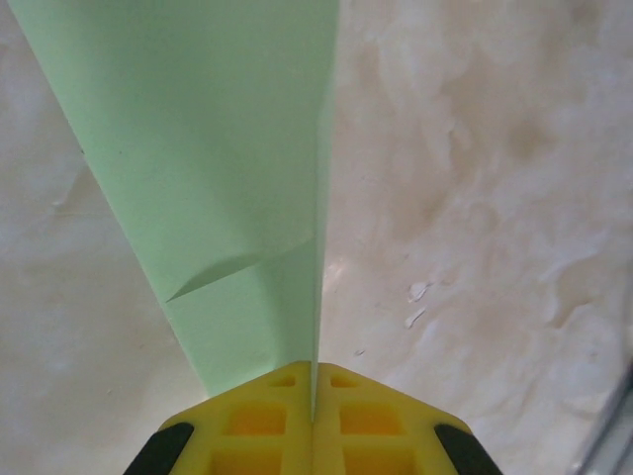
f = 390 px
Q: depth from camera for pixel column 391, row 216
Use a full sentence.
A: Along the camera's viewing axis, pixel column 391, row 216 is 5.4 in out.
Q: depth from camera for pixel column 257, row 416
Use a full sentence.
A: Along the camera's viewing axis, pixel column 257, row 416 is 2.8 in out.
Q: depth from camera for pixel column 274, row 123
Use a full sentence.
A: Along the camera's viewing axis, pixel column 274, row 123 is 4.6 in out.
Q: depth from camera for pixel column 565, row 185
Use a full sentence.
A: Along the camera's viewing axis, pixel column 565, row 185 is 7.1 in out.
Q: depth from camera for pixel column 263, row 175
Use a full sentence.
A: Along the camera's viewing axis, pixel column 263, row 175 is 4.6 in out.
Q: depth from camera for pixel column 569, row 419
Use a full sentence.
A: Along the camera's viewing axis, pixel column 569, row 419 is 7.7 in out.
